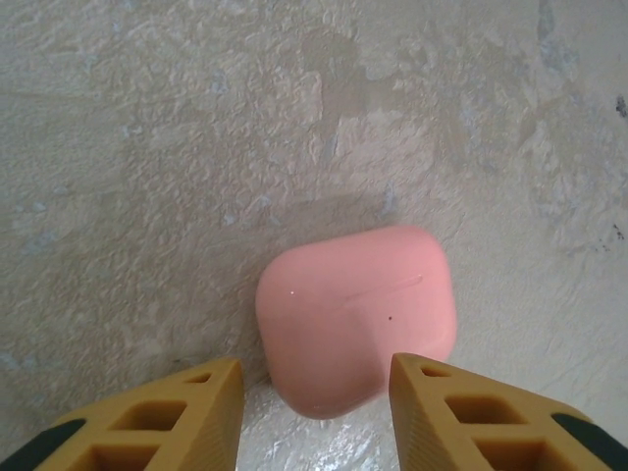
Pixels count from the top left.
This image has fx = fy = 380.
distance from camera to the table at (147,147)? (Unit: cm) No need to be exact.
9
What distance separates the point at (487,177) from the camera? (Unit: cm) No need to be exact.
15
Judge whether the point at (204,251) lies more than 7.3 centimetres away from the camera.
Yes.
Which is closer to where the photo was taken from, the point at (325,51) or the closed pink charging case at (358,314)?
closed pink charging case at (358,314)
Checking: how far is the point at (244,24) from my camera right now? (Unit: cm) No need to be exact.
11
